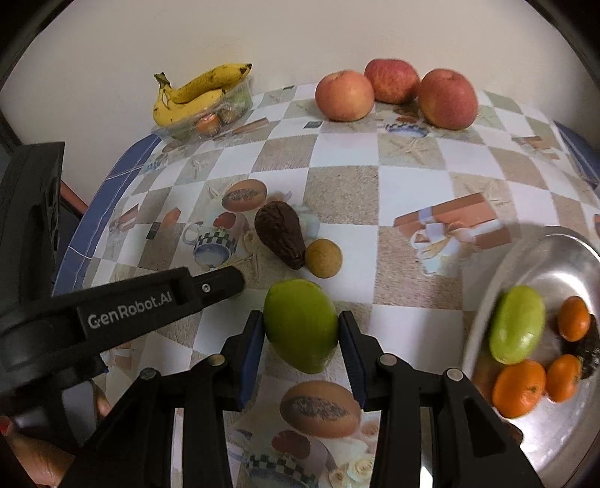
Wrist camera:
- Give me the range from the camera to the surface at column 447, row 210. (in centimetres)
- 15.3 centimetres
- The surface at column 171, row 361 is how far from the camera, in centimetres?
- 16.5 centimetres
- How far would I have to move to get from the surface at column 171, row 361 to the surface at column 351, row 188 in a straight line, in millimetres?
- 217 millimetres
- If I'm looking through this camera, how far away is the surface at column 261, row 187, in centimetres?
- 22.1 centimetres
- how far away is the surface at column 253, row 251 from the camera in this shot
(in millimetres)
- 192 millimetres
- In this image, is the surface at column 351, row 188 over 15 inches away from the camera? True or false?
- false
